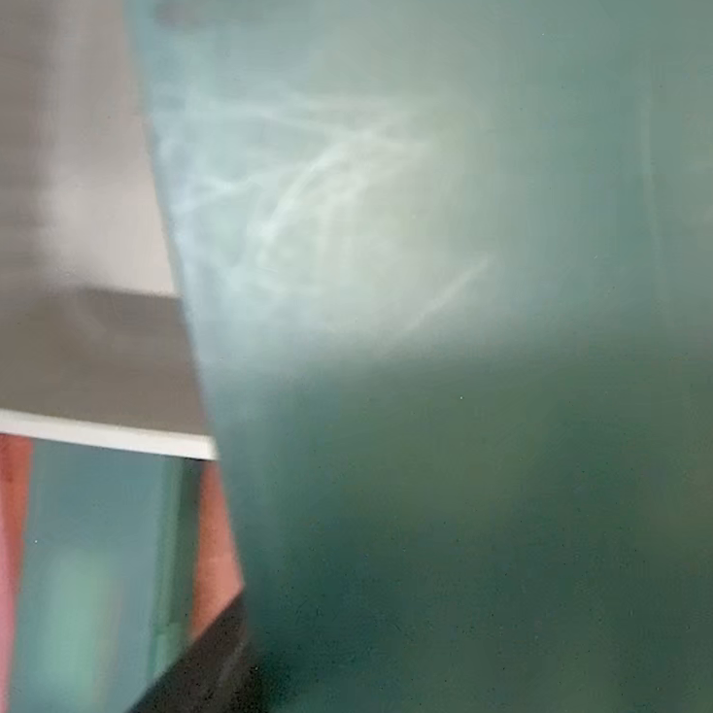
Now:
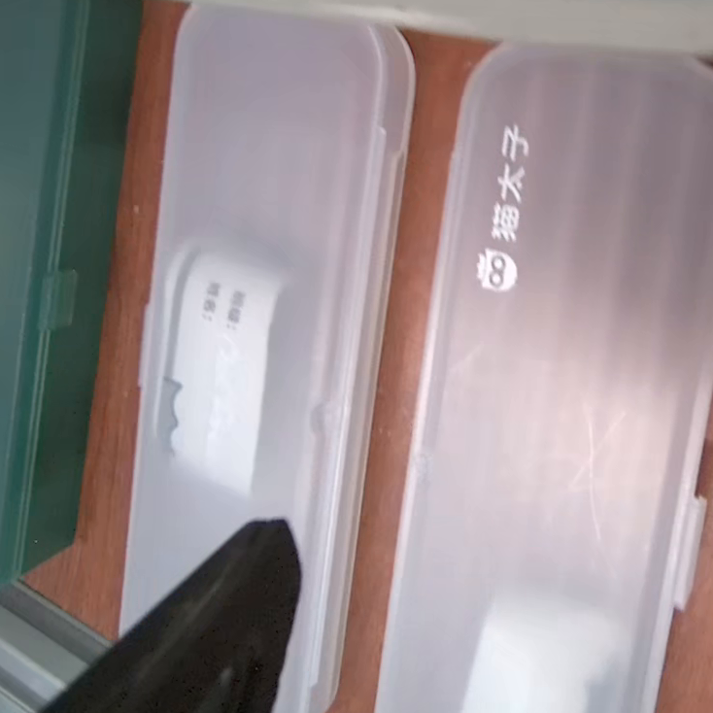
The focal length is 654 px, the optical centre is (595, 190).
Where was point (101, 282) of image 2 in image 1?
[189, 622]
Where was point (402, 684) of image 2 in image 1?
out of view
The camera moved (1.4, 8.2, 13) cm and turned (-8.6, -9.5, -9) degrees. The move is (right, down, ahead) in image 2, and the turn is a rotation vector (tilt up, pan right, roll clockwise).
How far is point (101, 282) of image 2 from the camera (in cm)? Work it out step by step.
Match in image 1: (189, 622)
Lens distortion: small, but non-square pixels can throw off triangulation
Depth ≈ 22.9 cm
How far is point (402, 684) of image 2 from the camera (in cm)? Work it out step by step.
Match in image 1: out of view, so can't triangulate
Depth ≈ 19.3 cm
